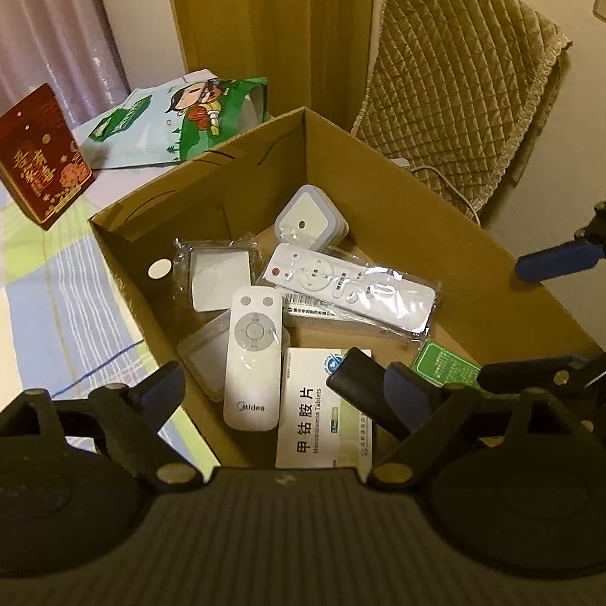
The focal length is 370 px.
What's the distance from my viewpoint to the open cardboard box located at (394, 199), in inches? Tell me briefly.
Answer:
Roughly 11.2 inches.
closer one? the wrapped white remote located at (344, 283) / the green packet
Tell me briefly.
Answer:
The green packet sits closer.
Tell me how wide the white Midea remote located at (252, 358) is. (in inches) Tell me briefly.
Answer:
Looks like 1.6 inches.
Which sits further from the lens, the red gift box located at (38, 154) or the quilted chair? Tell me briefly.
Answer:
My answer is the quilted chair.
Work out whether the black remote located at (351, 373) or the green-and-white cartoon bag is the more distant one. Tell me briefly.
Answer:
The green-and-white cartoon bag is the farther one.
